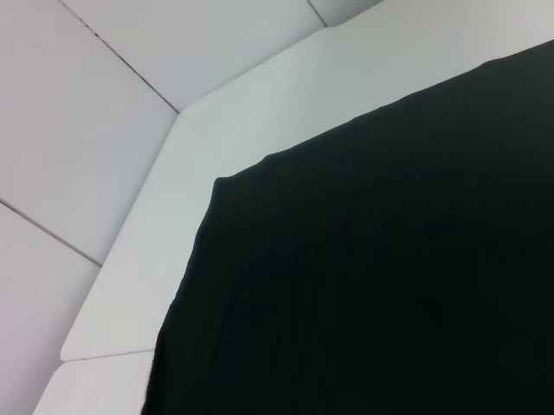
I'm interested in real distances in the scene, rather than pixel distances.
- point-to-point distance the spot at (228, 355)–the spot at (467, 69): 16.3in
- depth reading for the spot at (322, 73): 32.6in
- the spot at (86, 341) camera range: 31.1in
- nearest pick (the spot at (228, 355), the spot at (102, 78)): The spot at (228, 355)
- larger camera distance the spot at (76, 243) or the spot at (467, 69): The spot at (76, 243)
